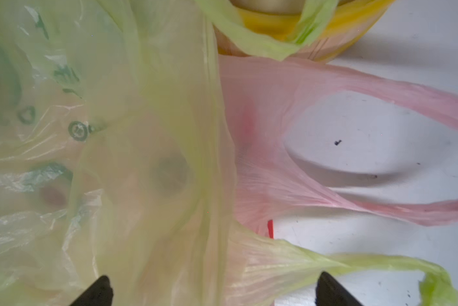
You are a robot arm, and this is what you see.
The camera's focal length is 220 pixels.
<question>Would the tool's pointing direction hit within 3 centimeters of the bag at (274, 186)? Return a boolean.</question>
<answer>false</answer>
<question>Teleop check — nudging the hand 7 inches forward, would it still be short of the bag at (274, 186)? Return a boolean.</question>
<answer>false</answer>
